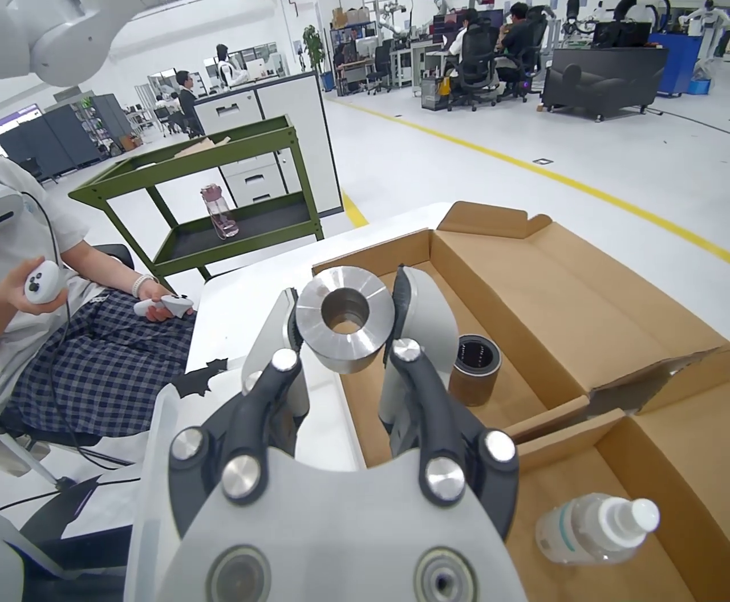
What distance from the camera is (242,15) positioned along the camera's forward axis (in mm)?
4854

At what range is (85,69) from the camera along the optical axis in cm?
34.3

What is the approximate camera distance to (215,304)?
0.549 meters

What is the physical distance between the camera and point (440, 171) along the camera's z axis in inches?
89.93

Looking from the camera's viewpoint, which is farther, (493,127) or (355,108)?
(355,108)

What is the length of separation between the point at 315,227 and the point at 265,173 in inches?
43.04

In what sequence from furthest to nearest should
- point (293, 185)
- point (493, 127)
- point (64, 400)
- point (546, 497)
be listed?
point (493, 127)
point (293, 185)
point (64, 400)
point (546, 497)

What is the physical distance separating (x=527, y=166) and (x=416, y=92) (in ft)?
11.605

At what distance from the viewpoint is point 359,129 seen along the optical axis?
3.769 metres

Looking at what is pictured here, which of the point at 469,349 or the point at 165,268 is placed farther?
the point at 165,268

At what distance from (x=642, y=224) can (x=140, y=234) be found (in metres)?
3.694

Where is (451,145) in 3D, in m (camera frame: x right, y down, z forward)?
(0.992, -1.494, 2.716)

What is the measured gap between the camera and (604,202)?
1564 millimetres

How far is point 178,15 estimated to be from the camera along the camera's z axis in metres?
4.595

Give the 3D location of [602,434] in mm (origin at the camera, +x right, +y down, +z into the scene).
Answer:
(229, 131, 232)

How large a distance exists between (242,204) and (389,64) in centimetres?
512.1

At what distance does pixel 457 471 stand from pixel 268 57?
732.5 centimetres

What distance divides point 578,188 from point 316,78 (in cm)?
182.5

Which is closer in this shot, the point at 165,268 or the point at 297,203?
the point at 165,268

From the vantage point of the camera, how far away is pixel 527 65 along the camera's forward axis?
11.324ft

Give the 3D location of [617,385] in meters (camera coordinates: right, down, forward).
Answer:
(0.227, 0.081, 0.218)

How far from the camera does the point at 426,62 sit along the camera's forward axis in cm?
389.4

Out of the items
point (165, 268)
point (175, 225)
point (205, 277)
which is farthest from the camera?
point (205, 277)
